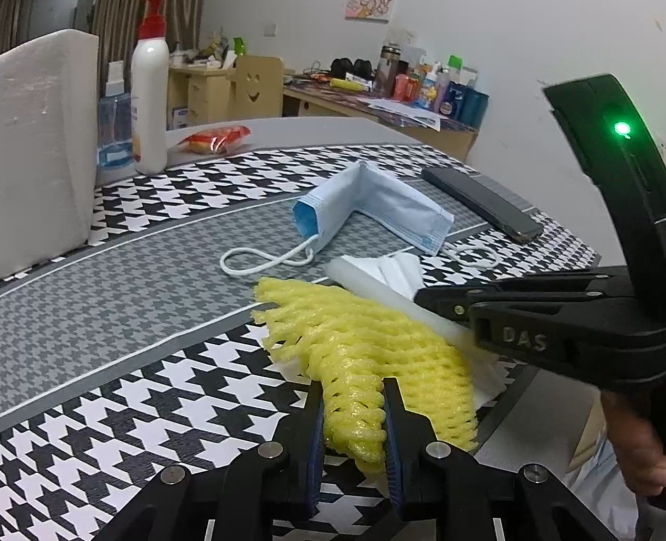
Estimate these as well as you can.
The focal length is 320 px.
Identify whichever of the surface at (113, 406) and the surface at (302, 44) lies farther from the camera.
The surface at (302, 44) is deeper.

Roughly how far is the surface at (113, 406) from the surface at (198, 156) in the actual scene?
It's about 30.5 cm.

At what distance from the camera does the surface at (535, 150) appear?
Roughly 92.2 cm.

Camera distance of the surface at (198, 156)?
I'd say 34.1 cm.

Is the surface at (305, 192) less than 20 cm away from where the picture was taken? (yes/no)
No

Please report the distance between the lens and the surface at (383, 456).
I'd estimate 8.7 cm.

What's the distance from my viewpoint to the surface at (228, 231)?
It's 23.1 cm away.

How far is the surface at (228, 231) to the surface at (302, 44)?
Close to 192.2 cm.

